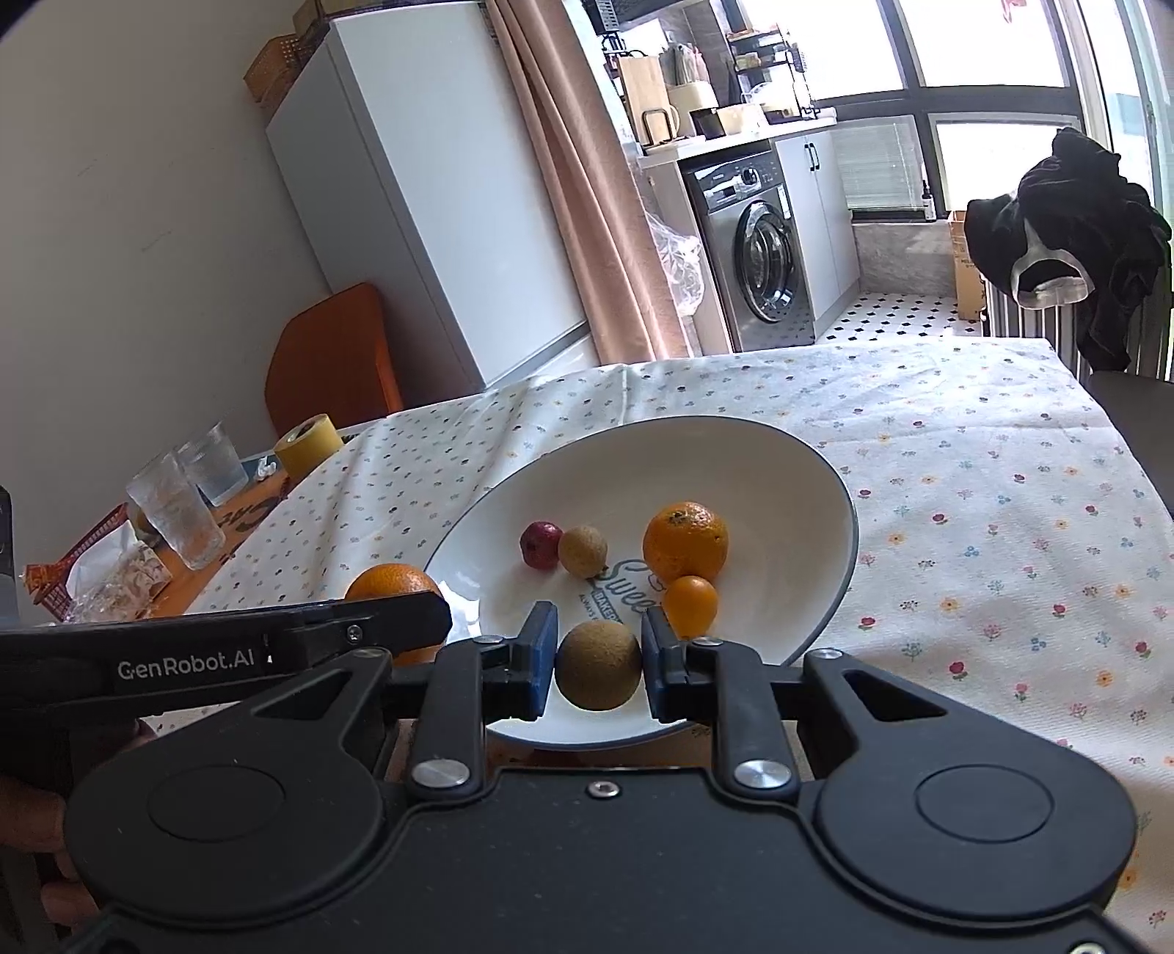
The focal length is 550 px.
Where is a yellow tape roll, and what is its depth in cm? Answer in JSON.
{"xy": [312, 442], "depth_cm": 56.8}
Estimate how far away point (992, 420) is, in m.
0.28
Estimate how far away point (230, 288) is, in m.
1.11
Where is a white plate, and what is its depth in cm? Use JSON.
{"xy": [789, 511], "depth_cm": 24.7}
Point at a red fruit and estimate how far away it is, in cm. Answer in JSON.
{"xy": [540, 538], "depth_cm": 28.8}
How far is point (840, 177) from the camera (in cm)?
217.2
